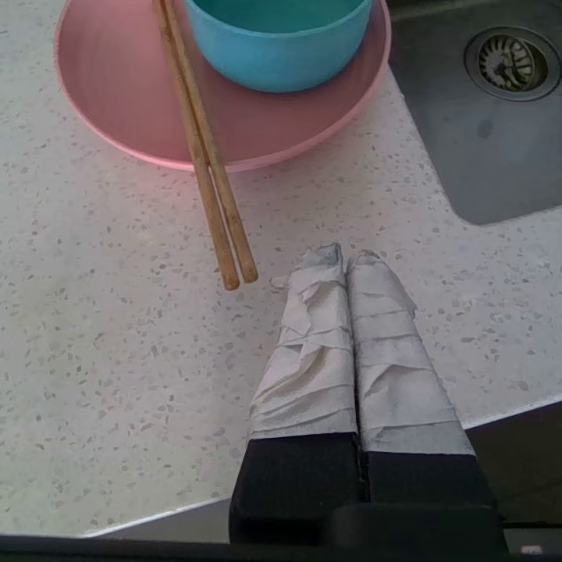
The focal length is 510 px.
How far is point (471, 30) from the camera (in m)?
0.341
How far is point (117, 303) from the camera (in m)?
0.275
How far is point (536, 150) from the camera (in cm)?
30.0
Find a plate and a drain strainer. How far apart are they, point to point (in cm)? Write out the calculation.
Plate: pixel (269, 126), depth ~ 30.5 cm
Drain strainer: pixel (512, 59), depth ~ 33.1 cm
Gap in the image plane ~ 16.7 cm
Depth gap = 33.1 - 30.5 = 2.6 cm
Straight-line distance = sqrt(gap in the image plane**2 + depth gap**2) = sqrt(16.7**2 + 2.6**2) = 16.9 cm
